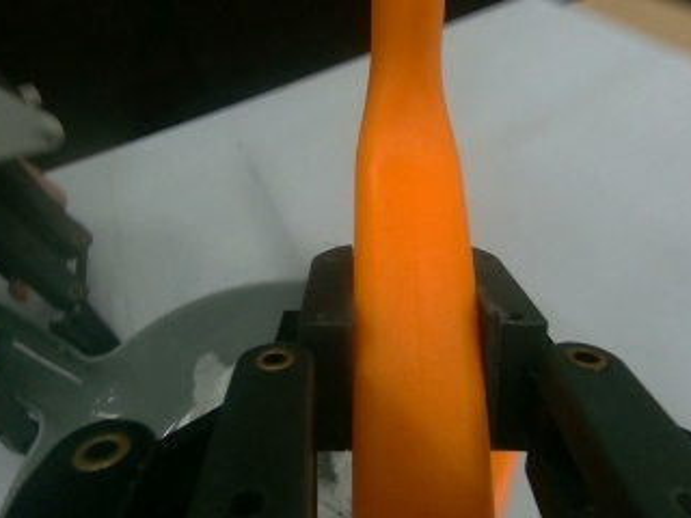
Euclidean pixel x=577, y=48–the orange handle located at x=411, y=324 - 0.351 m.
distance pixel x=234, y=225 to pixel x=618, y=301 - 0.208 m.
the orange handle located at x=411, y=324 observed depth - 0.081 m.
